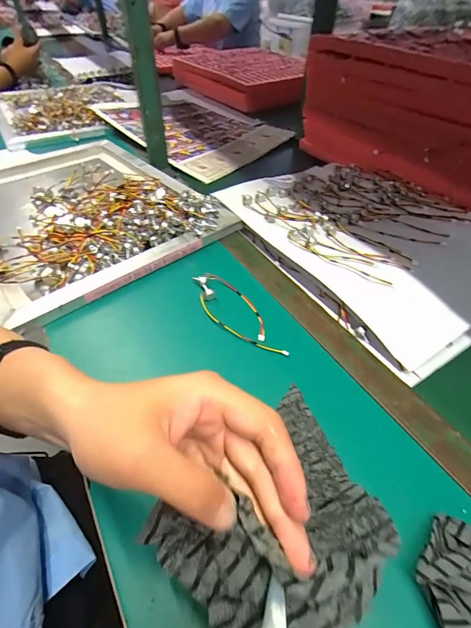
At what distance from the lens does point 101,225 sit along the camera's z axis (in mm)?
540

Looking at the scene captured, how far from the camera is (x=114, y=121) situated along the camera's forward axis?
90.5 centimetres

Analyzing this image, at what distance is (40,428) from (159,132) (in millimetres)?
735

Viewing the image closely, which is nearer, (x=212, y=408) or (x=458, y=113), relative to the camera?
(x=212, y=408)

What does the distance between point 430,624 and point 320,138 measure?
3.013 ft

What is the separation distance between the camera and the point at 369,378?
0.383 meters

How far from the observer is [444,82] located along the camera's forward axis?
55.7 cm

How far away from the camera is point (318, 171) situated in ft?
2.517

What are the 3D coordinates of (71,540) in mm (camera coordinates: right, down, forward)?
(-177, 244, 340)

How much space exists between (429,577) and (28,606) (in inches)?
12.34

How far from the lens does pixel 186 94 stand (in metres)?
1.298

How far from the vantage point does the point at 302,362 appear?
1.292 ft

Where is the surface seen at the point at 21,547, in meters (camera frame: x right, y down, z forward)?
(-0.187, 0.204, 0.276)

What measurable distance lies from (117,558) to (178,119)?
1131 millimetres

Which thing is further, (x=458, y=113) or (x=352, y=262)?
(x=458, y=113)

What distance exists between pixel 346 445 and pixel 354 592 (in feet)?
0.680

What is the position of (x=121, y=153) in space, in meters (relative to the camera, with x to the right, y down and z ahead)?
(-0.279, -0.390, 0.768)

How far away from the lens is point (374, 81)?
65.0cm

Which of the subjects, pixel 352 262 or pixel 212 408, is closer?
pixel 212 408

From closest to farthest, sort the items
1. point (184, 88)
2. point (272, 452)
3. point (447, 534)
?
point (272, 452), point (447, 534), point (184, 88)

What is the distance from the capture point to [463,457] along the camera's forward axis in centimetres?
32.1

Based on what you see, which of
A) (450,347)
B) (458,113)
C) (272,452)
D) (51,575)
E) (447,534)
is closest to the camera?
(272,452)

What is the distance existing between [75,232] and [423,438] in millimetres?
576
